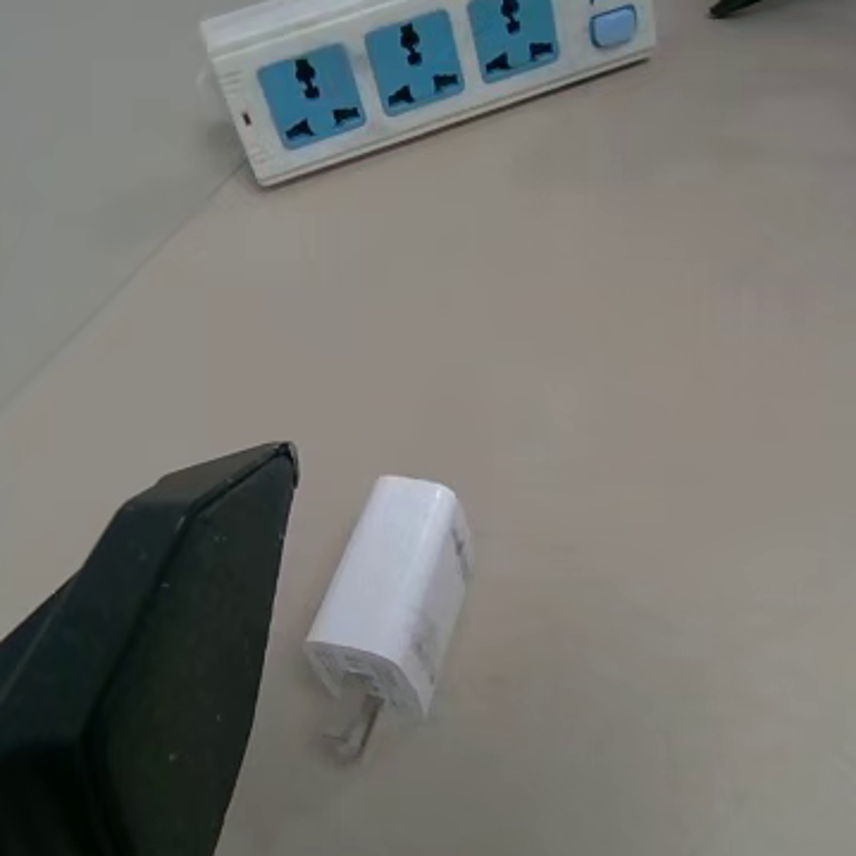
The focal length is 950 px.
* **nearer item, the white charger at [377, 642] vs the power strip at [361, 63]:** The white charger.
